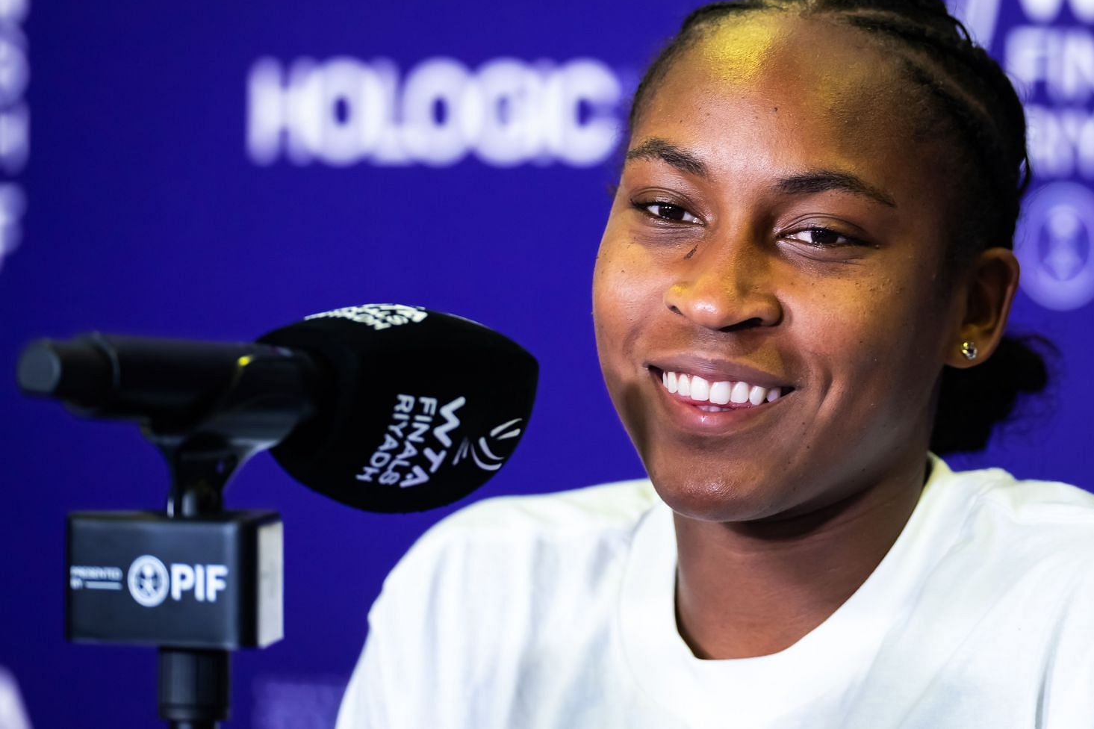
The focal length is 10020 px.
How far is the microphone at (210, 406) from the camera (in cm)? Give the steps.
Opposite edges: (16, 384), (538, 377)
Physical span across the view ~ 17.8 cm
Span in pixels = sqrt((538 - 16)**2 + (384 - 377)**2) = 522 px
Distance = focal length * physical span / span in pixels = 10020 * 17.8 / 522 = 341.7 cm
